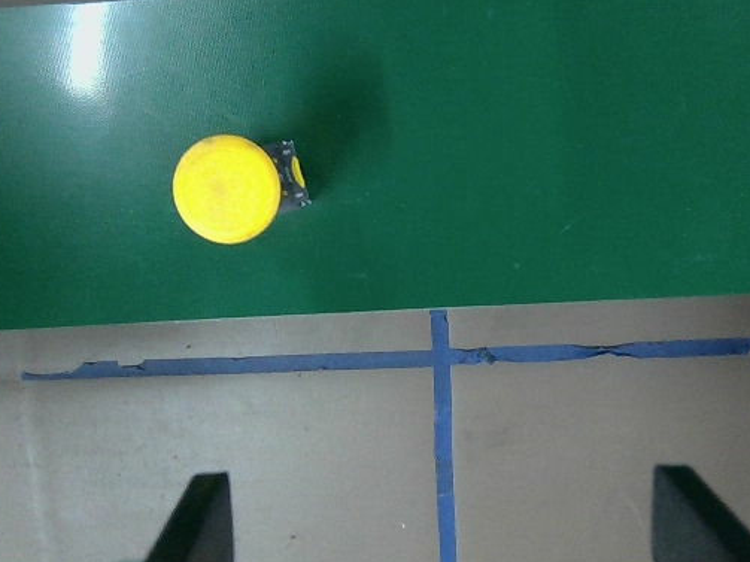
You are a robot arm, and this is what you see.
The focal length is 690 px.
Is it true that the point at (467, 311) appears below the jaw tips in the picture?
No.

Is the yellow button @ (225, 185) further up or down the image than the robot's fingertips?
In the image, the yellow button @ (225, 185) appears further up.

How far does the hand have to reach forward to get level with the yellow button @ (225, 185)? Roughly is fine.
Roughly 10 centimeters.

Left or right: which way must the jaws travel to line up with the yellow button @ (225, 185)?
Going by the photo, left.

